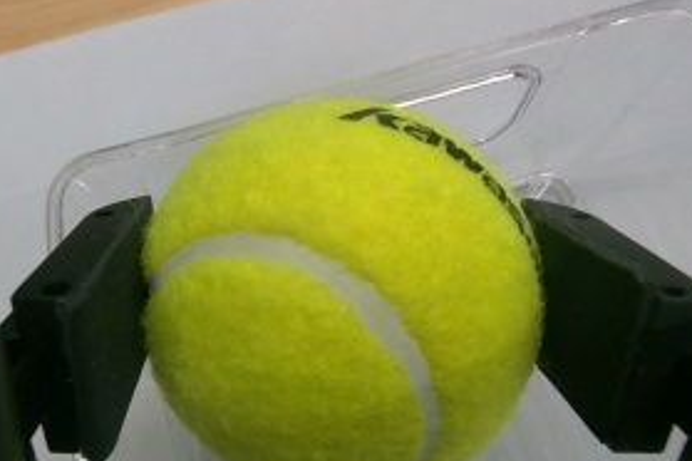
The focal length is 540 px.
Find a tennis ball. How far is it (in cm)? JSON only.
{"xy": [341, 318], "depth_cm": 7.7}
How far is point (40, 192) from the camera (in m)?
0.210
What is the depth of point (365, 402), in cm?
8.0
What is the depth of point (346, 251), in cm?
7.7
